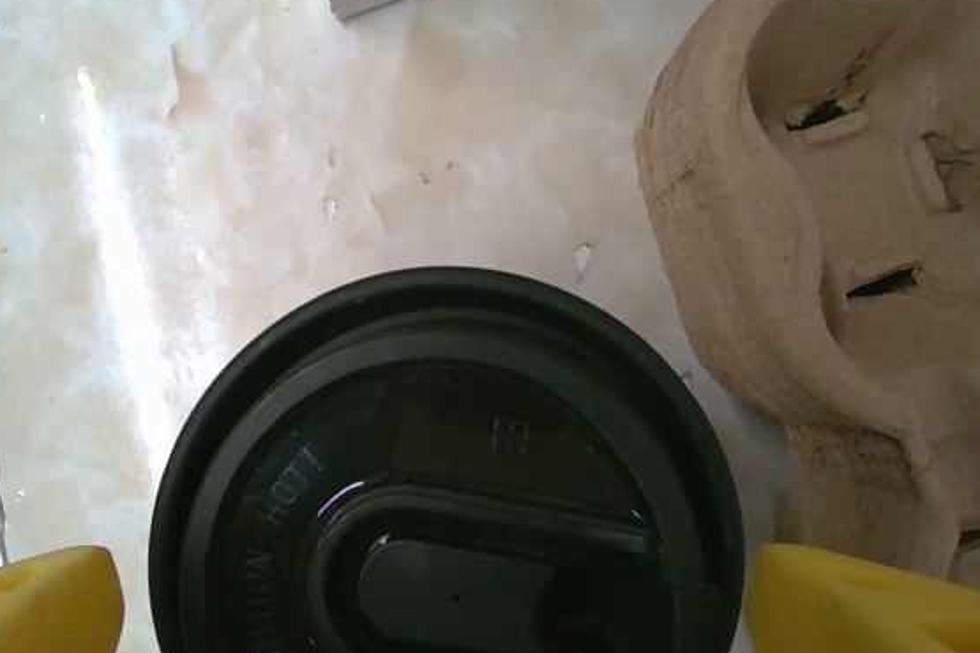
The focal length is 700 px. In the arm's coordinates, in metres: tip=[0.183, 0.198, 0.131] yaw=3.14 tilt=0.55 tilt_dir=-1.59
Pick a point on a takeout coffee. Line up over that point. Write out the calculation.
Takeout coffee: pixel (272, 473)
Going straight down, the gripper lands at: (435, 582)
Error right in the picture ~ -0.022 m
Error up in the picture ~ 0.015 m
Picture right, in the arm's axes = (cos(yaw), sin(yaw)) = (cos(3.14), sin(3.14)) = (-1.000, 0.002)
Picture up, in the arm's axes = (-sin(yaw), cos(yaw)) = (-0.002, -1.000)
Move = error right * picture right + error up * picture up = -0.022 * (-1.000, 0.002) + 0.015 * (-0.002, -1.000) = (0.022, -0.015) m
Goal = tip + move = (0.183, 0.198) + (0.022, -0.015) = (0.205, 0.183) m
Distance to move = sqrt(0.022**2 + (-0.015)**2) = 0.027 m
Lined up before the move (within 0.02 m)? 0.027 >= 0.02, so no
